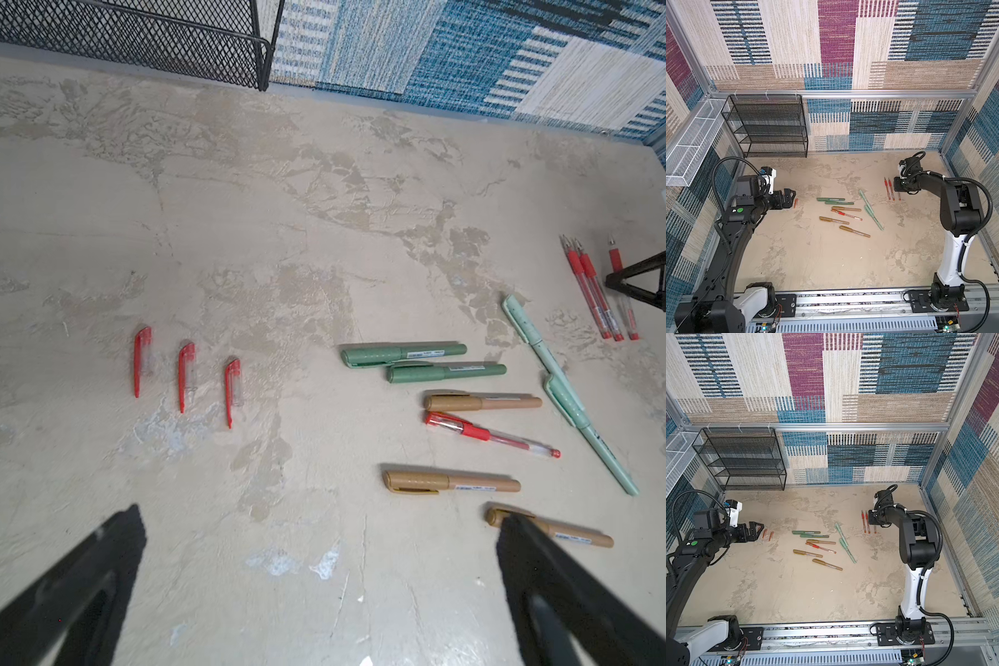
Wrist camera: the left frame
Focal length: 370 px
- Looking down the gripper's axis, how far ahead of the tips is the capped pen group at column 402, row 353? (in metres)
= 0.242
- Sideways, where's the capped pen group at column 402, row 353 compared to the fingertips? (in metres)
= 0.082 right
